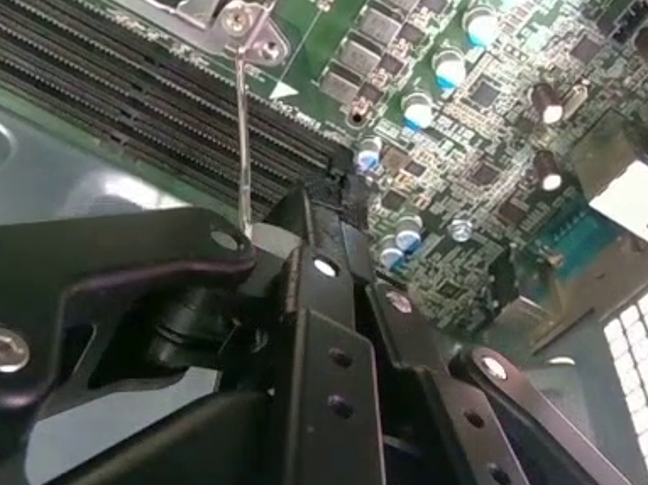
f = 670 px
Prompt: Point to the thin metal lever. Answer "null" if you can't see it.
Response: x=241, y=130

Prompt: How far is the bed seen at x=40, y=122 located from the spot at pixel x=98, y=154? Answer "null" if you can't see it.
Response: null

